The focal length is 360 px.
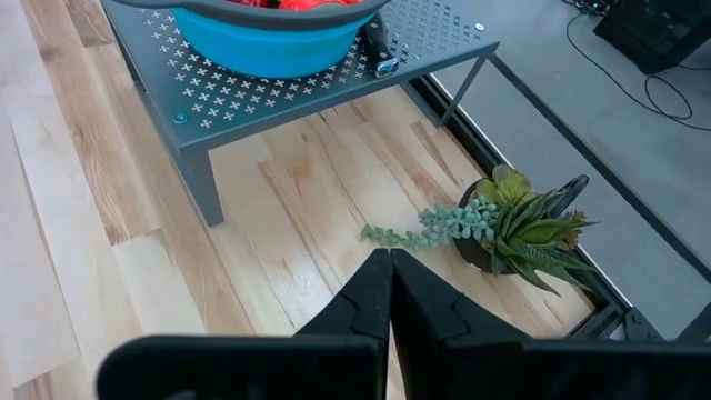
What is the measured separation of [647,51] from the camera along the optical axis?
2.241 m

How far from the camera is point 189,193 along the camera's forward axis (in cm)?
36.8

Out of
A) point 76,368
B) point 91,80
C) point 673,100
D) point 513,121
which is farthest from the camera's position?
point 673,100

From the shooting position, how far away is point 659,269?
5.069 ft

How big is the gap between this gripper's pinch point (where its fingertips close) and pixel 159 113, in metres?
0.218

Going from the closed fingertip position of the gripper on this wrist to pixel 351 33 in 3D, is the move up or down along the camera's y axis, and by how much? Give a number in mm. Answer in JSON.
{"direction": "up", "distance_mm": 139}

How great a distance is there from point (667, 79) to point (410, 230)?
2.815 meters

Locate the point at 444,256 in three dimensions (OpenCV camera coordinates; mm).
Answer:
(95, 59, 391)

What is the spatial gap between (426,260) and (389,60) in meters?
0.204

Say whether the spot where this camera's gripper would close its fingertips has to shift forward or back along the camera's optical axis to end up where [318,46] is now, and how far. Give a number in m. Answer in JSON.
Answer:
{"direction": "forward", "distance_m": 0.131}

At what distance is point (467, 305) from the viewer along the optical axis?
0.229 ft

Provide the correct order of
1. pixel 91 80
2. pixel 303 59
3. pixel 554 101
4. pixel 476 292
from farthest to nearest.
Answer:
pixel 554 101
pixel 91 80
pixel 476 292
pixel 303 59

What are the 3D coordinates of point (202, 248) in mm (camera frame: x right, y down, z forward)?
(-147, 45, 344)

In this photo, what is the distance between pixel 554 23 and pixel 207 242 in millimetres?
2797

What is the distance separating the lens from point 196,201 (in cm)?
36.4

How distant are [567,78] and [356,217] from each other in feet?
7.346

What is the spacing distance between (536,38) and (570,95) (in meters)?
0.490

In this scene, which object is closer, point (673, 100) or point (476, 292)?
point (476, 292)

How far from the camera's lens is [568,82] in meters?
2.087

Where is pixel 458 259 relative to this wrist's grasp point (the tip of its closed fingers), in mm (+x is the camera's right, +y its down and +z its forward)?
(100, 45, 283)

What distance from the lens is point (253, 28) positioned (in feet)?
0.669

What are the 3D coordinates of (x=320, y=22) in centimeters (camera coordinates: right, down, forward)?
(-2.1, -10.2, 20.5)

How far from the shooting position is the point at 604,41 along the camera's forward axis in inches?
93.91

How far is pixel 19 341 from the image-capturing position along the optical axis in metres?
0.281

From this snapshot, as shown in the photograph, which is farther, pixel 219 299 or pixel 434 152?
pixel 434 152

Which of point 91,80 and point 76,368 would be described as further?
point 91,80

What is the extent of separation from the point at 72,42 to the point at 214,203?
1.011 feet
